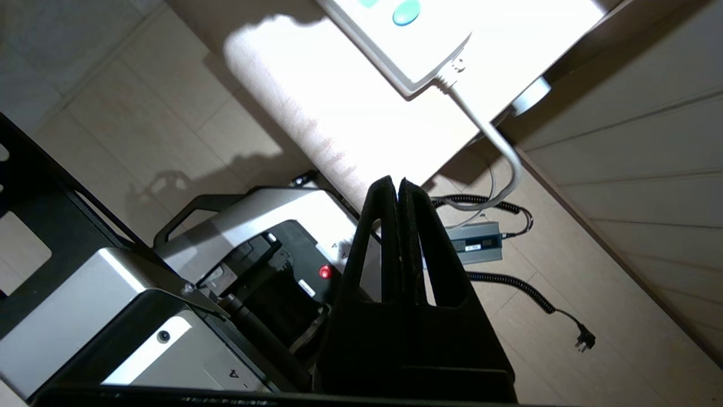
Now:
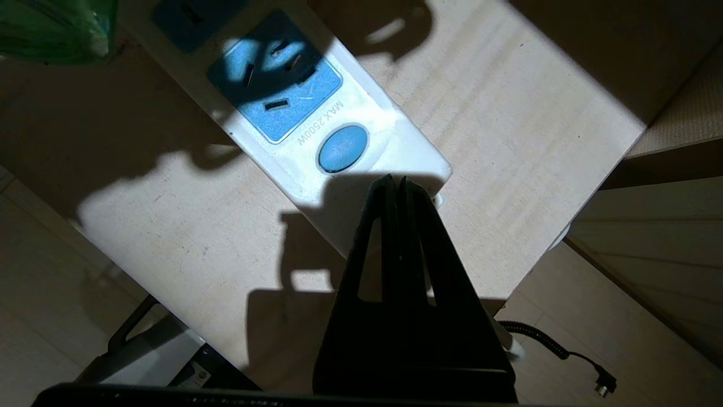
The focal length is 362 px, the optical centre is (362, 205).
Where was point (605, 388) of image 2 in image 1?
[584, 344]
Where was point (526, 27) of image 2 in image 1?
out of view
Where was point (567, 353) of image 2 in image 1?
[554, 309]
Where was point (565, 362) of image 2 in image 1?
[550, 316]
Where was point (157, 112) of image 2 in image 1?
out of view
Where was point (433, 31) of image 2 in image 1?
out of view
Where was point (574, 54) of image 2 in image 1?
out of view
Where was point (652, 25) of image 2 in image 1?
out of view
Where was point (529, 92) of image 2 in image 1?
out of view
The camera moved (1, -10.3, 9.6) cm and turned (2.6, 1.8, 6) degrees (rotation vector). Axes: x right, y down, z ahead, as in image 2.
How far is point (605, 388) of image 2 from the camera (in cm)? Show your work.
Same point in image 1: (584, 344)
Lens distortion: small
Without the rotation = (584, 344) rotated by (-2.6, -1.8, -6) degrees = (586, 337)
Parallax in y = 337 - 388 = -51 px
Pixels from centre = 337 - 205 = 132 px
Depth = (focal length * move down - pixels from centre * move ahead) / parallax = (362 * (-10.3) - 132 * 9.6) / (-51) = (-3728.6 - 1267.2) / (-51) = -4995.8 / (-51) = 98.0 cm
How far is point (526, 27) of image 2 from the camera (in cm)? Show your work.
Same point in image 1: out of view, so can't triangulate
Depth by eye: about 17.9 cm
